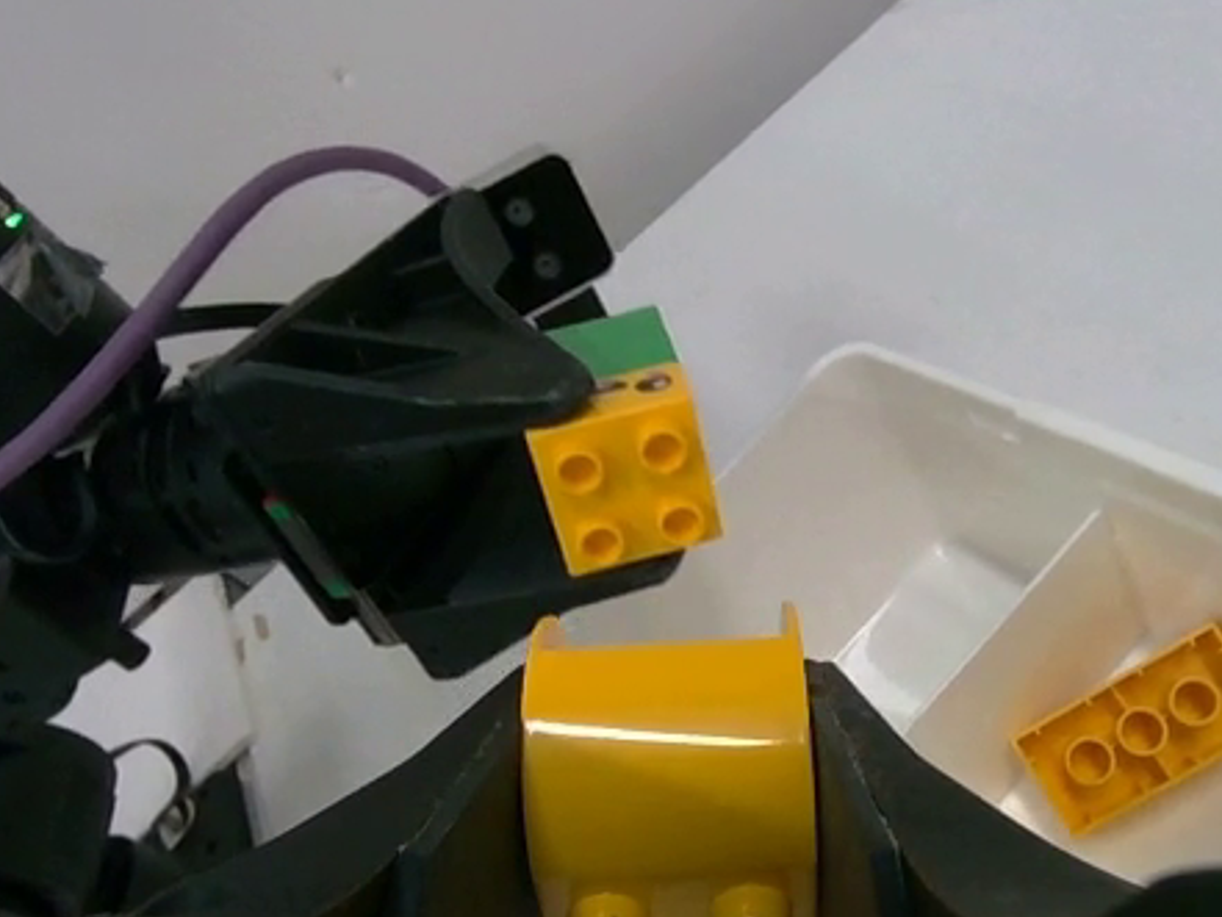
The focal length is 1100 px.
Which way does the yellow lego at [1148, 732] slide in the picture if it's pulled away from the yellow-orange lego at [624, 469], left or right?
A. right
B. left
-> A
For the yellow-orange lego at [624, 469] and the yellow lego at [1148, 732] to be equally far from the camera by moving only the yellow-orange lego at [624, 469], should the yellow-orange lego at [624, 469] go toward the camera or away from the camera?
A. away from the camera
B. toward the camera
-> A
Suppose a cable pulls the yellow-orange lego at [624, 469] and the yellow lego at [1148, 732] toward the lens at the same speed. Does the yellow lego at [1148, 732] arrive first?
A. no
B. yes
-> A
